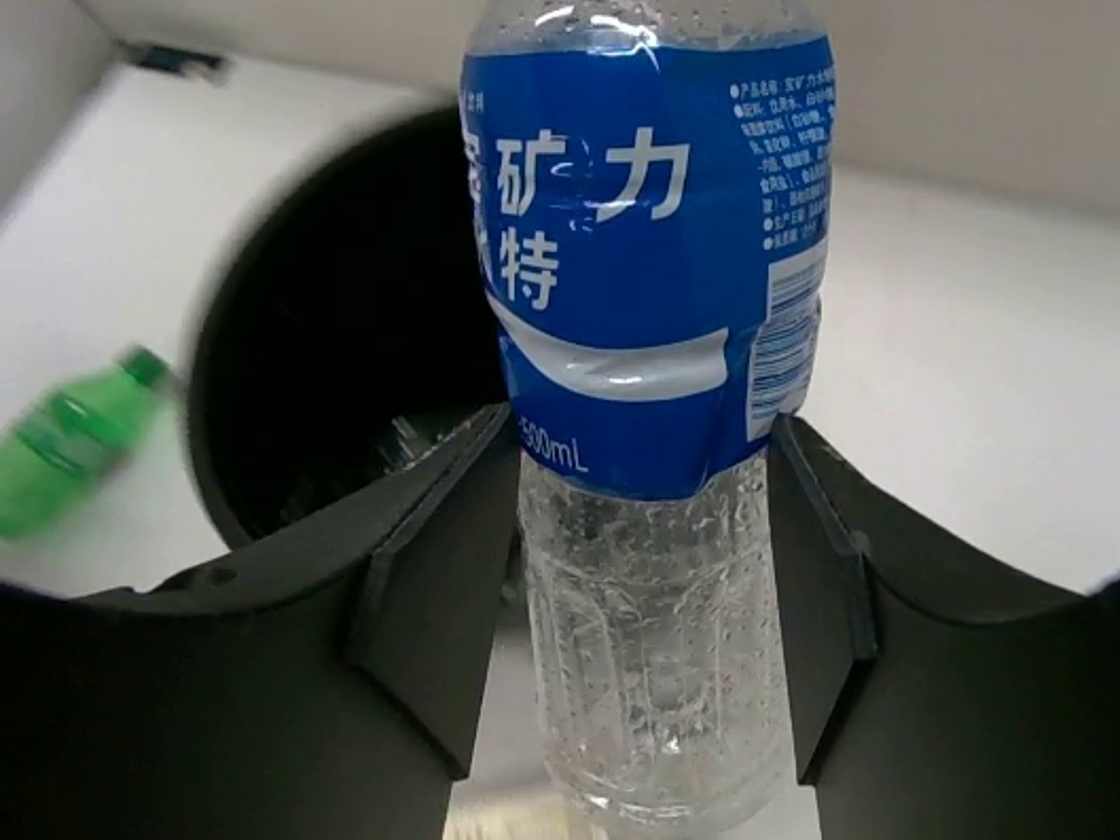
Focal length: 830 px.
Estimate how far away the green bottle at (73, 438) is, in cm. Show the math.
True size ≈ 6.7 cm
Opposite edges: (38, 402), (105, 472)
Size in the image = √((105 - 38)² + (472 - 402)²) = 97 px
Distance = focal length · true size / size in the image = 830 · 6.7 / 97 = 57.3 cm
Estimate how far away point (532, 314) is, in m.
0.126
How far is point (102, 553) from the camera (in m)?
0.594
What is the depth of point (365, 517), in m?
0.094
